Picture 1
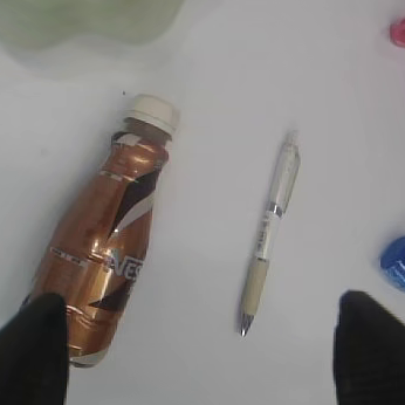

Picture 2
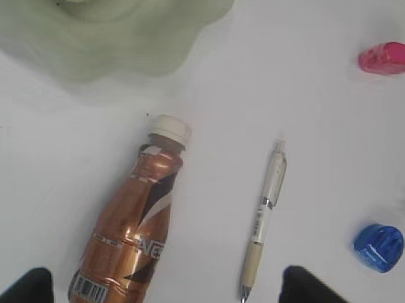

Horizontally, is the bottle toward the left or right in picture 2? Left.
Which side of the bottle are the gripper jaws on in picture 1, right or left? Right.
